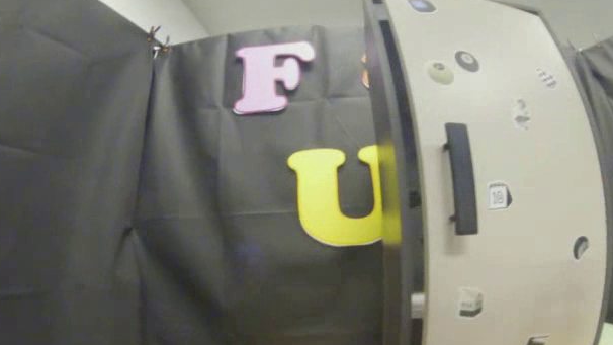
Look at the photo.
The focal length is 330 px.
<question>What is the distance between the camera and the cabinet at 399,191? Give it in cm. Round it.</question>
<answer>48 cm</answer>
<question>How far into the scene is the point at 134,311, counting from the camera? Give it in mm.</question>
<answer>858 mm</answer>
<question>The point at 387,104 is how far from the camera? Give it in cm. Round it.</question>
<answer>52 cm</answer>
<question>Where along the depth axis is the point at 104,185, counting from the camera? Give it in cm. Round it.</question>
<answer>89 cm</answer>
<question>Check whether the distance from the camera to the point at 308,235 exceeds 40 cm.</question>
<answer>Yes</answer>
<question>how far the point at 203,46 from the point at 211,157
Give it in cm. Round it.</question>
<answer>61 cm</answer>
